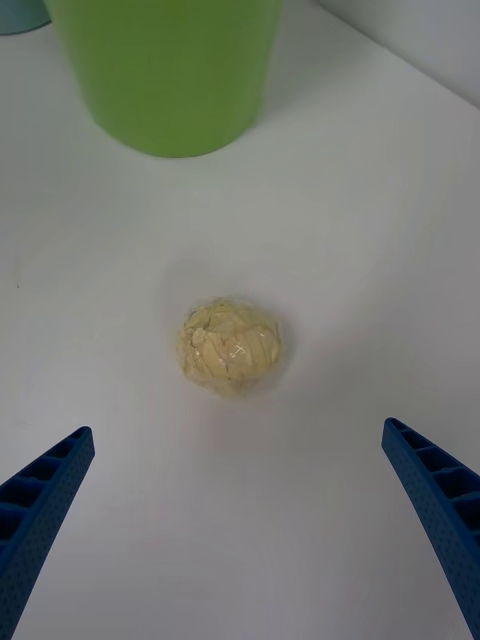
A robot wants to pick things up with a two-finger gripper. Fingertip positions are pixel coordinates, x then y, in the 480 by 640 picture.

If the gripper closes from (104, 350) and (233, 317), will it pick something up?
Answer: No

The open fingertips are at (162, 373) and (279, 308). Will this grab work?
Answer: Yes

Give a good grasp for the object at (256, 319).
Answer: [[169, 319], [285, 379]]

